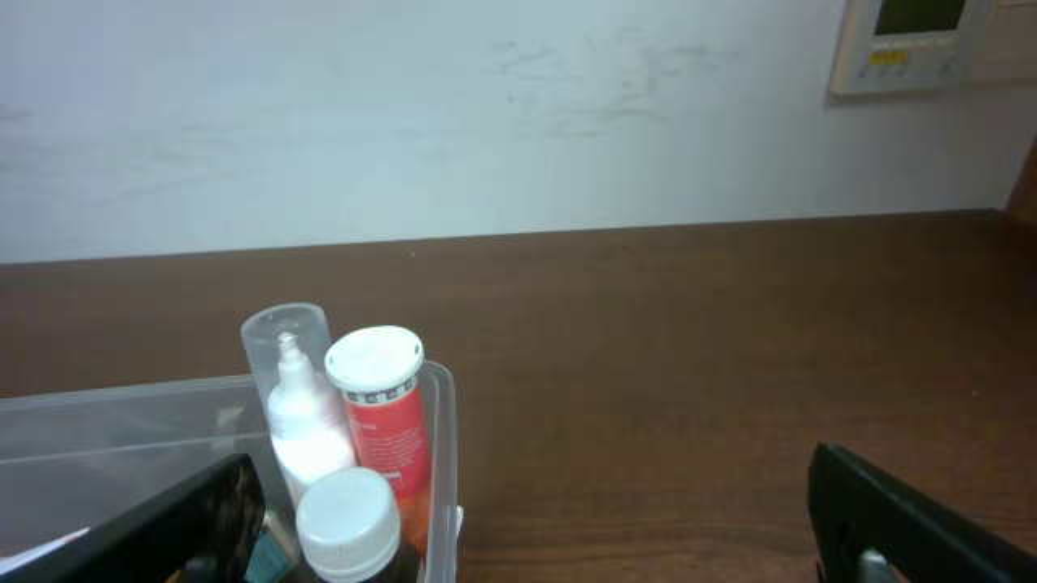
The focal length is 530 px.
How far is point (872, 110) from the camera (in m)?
0.575
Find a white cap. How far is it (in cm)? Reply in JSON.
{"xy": [347, 515], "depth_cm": 15.8}
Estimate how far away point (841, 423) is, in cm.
33.7
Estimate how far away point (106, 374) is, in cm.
43.0
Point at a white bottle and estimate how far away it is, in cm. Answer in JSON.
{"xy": [303, 404], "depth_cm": 19.7}
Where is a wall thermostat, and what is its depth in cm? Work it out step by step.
Location: (909, 38)
Edge pixels: (840, 47), (972, 47)
Apparent size = 972 - 840 = 132 px
Real size ≈ 13.6 cm
Distance = focal length · real size / apparent size = 530 · 13.6 / 132 = 54.6 cm
